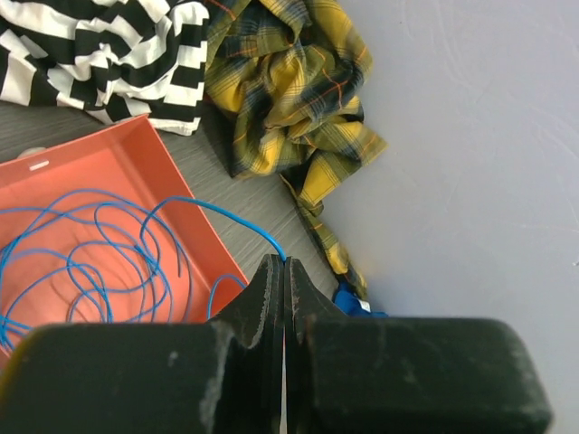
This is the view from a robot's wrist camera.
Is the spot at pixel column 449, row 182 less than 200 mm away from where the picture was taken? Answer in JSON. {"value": false}
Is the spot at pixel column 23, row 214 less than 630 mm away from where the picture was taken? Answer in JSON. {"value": true}
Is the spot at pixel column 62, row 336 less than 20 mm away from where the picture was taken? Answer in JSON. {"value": false}
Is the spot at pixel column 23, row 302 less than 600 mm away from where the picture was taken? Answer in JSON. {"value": true}
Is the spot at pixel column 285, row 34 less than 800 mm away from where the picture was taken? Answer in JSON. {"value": true}
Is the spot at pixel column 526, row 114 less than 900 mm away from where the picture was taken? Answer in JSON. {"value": true}
